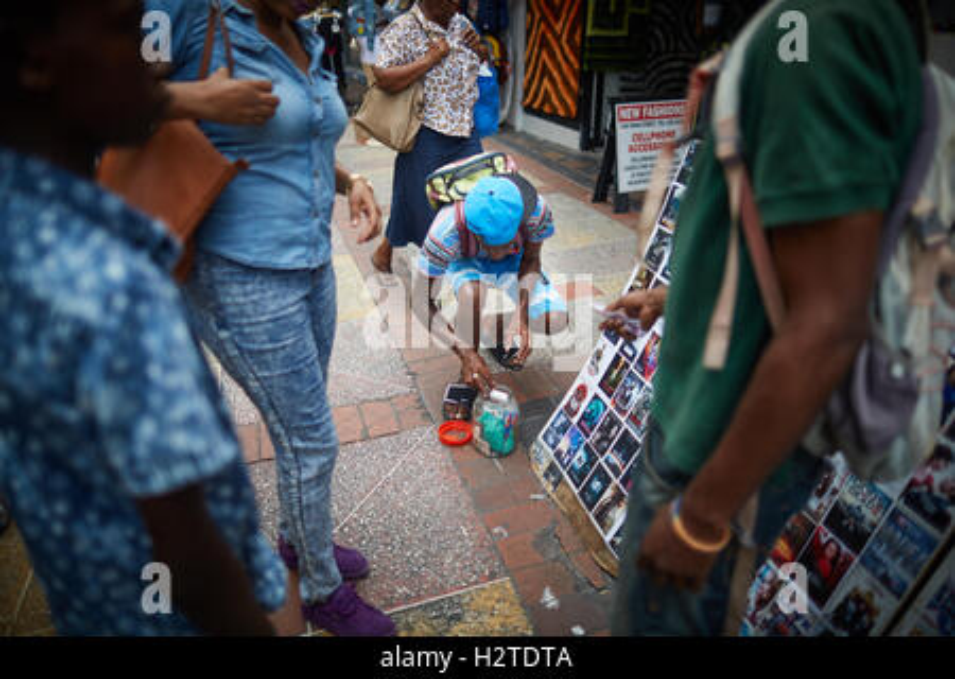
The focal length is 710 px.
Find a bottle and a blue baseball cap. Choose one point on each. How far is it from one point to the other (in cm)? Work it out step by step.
Bottle: pixel (497, 423), depth ≈ 211.2 cm
Blue baseball cap: pixel (495, 211), depth ≈ 210.6 cm
Difference across the image ≈ 63.3 cm
Depth difference = 211.2 - 210.6 = 0.6 cm
Straight-line distance = √(difference across the image² + depth difference²) = √(63.3² + 0.6²) = 63.3 cm
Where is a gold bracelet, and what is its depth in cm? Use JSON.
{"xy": [692, 540], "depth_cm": 101.7}
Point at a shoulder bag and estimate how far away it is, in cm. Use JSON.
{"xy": [393, 113], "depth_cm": 268.8}
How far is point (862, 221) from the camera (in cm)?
89.2
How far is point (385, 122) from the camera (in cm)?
270.5
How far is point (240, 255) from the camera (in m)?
1.317
